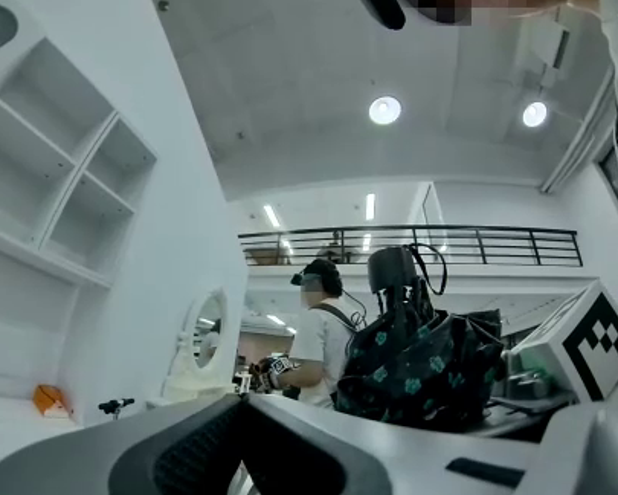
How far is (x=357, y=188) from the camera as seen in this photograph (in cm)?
628.7

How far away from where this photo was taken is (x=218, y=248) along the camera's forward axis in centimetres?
204.7

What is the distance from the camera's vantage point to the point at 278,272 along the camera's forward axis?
184.83 inches

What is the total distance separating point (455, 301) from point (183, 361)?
4945mm

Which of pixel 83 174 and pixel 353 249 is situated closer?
pixel 83 174

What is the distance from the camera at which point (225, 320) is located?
1.969m

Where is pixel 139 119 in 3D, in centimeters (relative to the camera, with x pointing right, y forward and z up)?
(-98.0, 112.1, 85.3)

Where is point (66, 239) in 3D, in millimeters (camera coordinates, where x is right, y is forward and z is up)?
(-1032, 658, 84)

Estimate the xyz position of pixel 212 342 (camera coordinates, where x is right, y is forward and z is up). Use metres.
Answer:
(-0.832, 1.813, -0.854)

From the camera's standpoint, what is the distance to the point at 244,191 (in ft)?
19.544

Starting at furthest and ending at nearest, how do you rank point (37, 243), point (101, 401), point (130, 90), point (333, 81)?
point (333, 81)
point (130, 90)
point (101, 401)
point (37, 243)

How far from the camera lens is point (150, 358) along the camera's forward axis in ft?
3.533

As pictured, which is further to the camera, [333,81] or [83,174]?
[333,81]

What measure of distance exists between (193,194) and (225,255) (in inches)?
27.76

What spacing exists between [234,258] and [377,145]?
4896 millimetres

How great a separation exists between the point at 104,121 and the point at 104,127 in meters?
0.056

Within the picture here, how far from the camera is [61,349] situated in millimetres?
553

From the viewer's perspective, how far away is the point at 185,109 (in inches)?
63.53

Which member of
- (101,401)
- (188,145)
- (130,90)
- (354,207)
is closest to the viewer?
(101,401)

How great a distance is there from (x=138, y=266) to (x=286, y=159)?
5375 mm

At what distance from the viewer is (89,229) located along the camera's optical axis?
30.79 inches

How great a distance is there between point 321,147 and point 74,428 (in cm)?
634.6

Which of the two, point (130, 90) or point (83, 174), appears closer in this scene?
point (83, 174)
